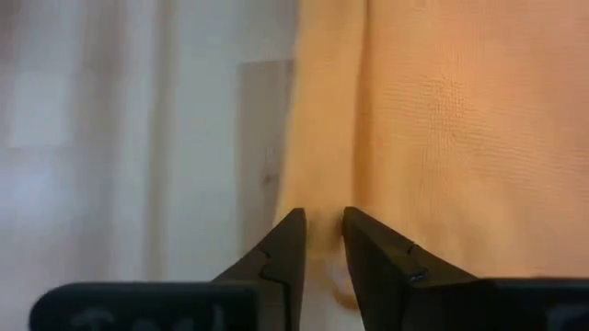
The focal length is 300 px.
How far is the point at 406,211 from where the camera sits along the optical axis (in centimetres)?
11.8

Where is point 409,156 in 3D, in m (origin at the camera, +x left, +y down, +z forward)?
(-0.046, -0.004, 0.121)

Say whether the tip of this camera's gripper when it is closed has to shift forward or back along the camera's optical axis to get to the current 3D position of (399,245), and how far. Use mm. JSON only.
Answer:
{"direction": "back", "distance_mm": 36}

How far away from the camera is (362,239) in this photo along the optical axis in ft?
0.281

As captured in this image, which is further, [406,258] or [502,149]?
[502,149]

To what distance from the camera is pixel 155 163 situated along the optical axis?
0.409ft

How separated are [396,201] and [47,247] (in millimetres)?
144

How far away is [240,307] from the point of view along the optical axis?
0.116 feet

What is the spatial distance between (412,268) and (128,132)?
0.399 ft

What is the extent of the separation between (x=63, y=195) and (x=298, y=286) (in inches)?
4.31

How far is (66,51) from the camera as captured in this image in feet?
0.444

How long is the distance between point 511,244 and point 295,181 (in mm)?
88

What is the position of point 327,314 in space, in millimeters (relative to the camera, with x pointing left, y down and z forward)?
(-12, 56, 112)

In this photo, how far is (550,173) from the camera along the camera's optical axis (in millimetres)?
118

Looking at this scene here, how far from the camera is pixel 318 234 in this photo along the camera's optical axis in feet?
0.382

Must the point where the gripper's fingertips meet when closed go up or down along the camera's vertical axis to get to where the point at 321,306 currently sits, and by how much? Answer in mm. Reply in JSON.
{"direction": "down", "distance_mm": 34}

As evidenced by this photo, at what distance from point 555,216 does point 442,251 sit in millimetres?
46

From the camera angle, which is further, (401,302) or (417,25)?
(417,25)

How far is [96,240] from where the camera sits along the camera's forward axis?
0.398ft

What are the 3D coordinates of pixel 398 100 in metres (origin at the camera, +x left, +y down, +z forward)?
(-0.043, -0.028, 0.124)

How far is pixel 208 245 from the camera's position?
0.118 metres

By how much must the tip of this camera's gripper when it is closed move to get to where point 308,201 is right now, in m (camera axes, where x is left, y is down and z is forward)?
(0.005, -0.005, 0.010)

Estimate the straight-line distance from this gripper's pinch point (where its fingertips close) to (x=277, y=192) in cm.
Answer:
2.2

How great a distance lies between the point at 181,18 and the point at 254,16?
0.033m
